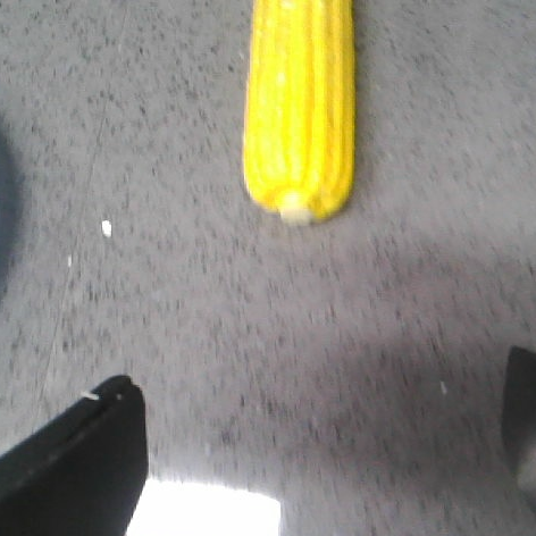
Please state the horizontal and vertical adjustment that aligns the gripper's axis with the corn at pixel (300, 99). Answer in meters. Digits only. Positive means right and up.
-0.012, 0.051
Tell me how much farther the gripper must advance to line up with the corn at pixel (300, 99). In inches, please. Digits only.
5.9
